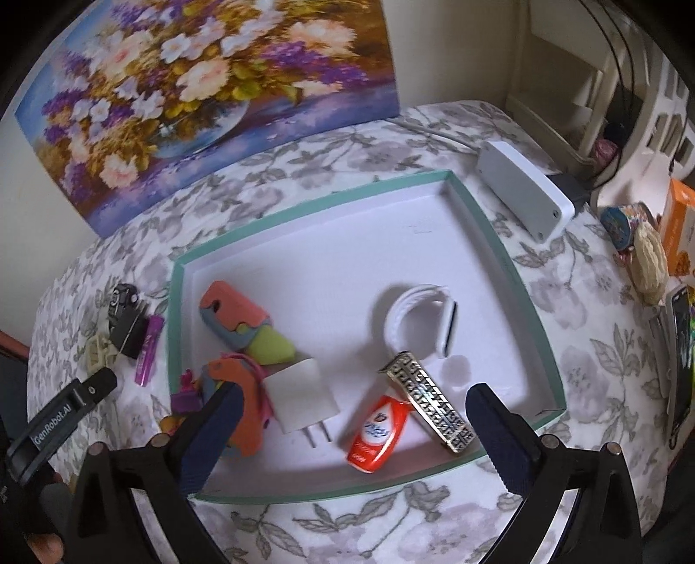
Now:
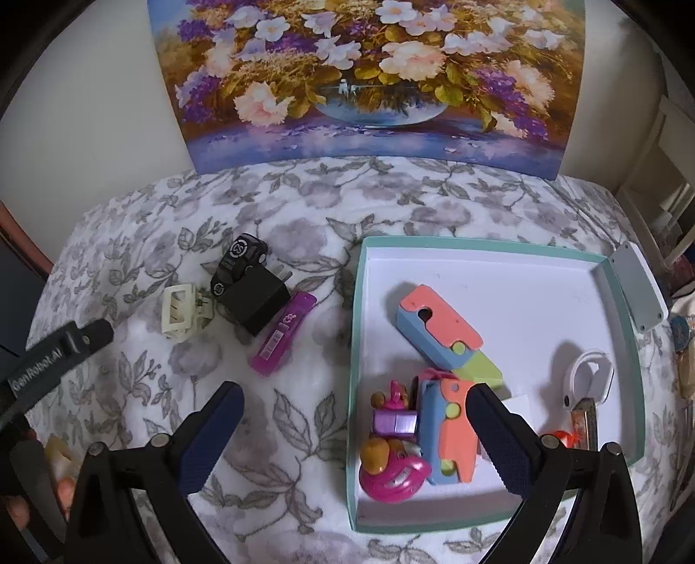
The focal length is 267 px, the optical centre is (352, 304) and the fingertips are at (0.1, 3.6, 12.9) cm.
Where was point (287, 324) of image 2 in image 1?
[147, 343]
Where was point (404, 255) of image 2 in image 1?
[214, 258]
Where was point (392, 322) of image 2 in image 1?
[204, 320]
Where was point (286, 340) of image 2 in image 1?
[150, 356]
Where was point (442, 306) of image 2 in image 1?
[229, 294]
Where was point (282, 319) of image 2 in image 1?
[145, 340]
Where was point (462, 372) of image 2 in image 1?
[249, 349]
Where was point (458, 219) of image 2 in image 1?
[269, 203]
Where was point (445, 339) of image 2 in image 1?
[230, 324]
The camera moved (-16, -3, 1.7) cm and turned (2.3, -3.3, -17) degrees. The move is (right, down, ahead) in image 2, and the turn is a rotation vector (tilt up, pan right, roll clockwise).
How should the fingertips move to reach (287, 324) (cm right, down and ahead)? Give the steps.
In image 1: (147, 343)
Lens distortion: too large to triangulate
Depth ≈ 22.0 cm
Right of the camera ≈ -5.6 cm
Down from the camera ≈ 1.6 cm
From the fingertips = (right, down, depth) − fingertips = (-5.6, 1.6, 22.0) − (0.1, 3.6, 12.9) = (-5.7, -2.0, 9.1) cm
Between the fingers? no
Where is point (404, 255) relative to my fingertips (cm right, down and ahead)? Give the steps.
In image 1: (214, 258)
Lens distortion: too large to triangulate
Depth ≈ 24.3 cm
Right of the camera ≈ 4.8 cm
Down from the camera ≈ -4.6 cm
From the fingertips = (right, down, depth) − fingertips = (4.8, -4.6, 24.3) − (0.1, 3.6, 12.9) = (4.7, -8.2, 11.4) cm
Between the fingers? no
